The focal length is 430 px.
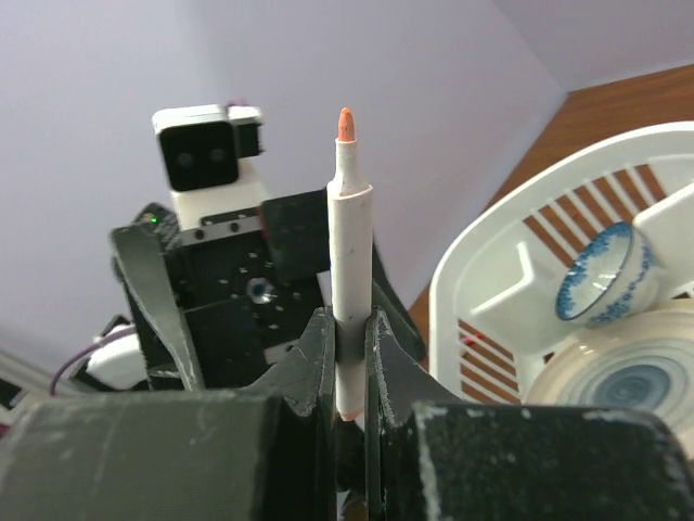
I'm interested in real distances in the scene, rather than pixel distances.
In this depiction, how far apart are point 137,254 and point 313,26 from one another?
67.0cm

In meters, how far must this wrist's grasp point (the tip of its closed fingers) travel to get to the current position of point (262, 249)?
0.118

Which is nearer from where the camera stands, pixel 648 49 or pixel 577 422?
pixel 577 422

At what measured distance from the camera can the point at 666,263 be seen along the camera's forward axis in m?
0.432

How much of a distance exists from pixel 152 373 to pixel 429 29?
79.6cm

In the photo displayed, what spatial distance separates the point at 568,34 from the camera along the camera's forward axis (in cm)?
75.6

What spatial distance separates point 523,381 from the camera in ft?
1.665

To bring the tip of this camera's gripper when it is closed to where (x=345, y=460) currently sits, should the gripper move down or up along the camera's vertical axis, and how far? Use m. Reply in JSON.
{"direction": "down", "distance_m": 0.233}

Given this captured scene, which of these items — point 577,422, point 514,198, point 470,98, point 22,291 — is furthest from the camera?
point 470,98

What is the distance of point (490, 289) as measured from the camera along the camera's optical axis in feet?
1.782

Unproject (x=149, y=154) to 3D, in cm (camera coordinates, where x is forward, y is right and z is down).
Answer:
(70.5, -34.4, -18.7)

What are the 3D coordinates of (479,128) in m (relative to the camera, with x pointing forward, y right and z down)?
(0.857, 0.251, -0.279)

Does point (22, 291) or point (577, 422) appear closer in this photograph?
point (577, 422)

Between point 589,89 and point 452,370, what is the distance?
2.231 ft

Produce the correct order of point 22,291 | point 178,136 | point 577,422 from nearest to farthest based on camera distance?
point 577,422 < point 178,136 < point 22,291

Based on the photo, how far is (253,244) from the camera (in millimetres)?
249

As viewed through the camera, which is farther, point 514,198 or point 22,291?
point 22,291

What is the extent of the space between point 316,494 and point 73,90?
794 mm

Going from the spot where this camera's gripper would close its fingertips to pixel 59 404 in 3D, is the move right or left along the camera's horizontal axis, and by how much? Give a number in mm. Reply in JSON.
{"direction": "left", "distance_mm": 22}

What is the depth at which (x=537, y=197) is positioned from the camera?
49.5 centimetres

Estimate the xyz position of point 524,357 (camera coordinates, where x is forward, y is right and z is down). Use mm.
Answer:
(536, 213, 114)

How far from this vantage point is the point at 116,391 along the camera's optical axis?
0.510 m

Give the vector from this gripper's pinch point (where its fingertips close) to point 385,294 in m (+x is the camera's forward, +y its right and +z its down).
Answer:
(0.056, 0.016, -0.005)

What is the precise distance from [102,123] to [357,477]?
2.170ft

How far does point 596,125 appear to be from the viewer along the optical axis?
0.732m

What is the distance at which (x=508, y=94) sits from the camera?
2.815 feet
